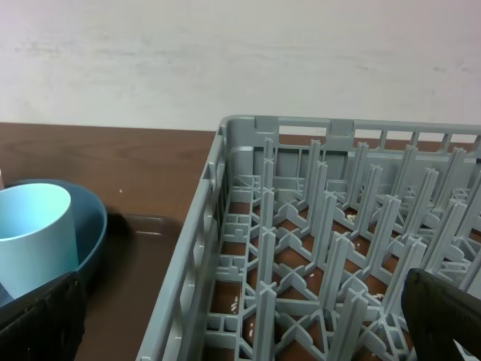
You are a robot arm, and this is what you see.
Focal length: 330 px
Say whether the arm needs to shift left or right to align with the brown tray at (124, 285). left
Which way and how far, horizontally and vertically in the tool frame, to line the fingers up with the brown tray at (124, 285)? 106 mm left / 145 mm down
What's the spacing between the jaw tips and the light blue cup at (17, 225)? 270 mm
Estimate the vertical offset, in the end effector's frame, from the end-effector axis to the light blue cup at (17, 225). 84 mm down
